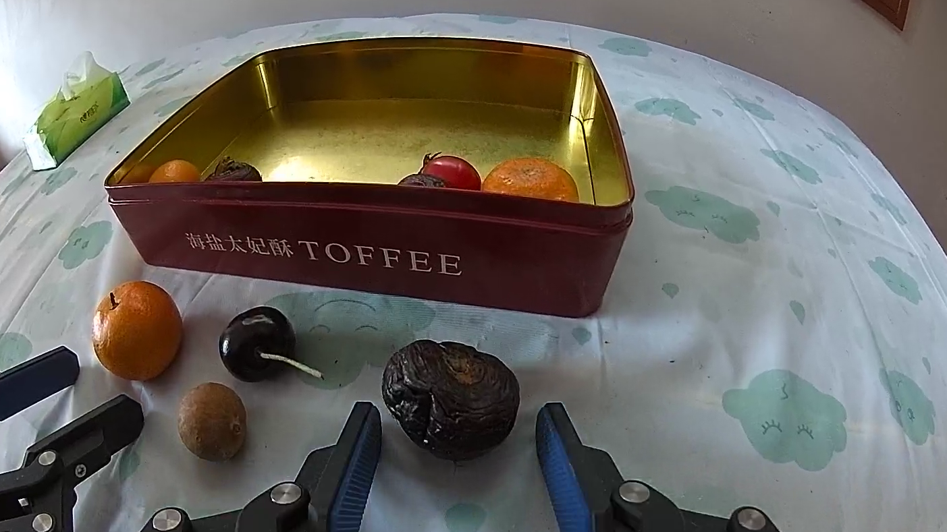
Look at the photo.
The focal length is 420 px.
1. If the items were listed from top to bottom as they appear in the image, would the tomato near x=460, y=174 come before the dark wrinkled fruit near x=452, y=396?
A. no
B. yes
B. yes
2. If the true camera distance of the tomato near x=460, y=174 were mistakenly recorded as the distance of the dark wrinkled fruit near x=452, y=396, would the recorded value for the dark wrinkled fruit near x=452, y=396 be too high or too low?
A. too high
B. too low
A. too high
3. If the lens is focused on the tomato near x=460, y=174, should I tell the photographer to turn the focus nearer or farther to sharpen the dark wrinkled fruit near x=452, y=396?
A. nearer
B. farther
A. nearer
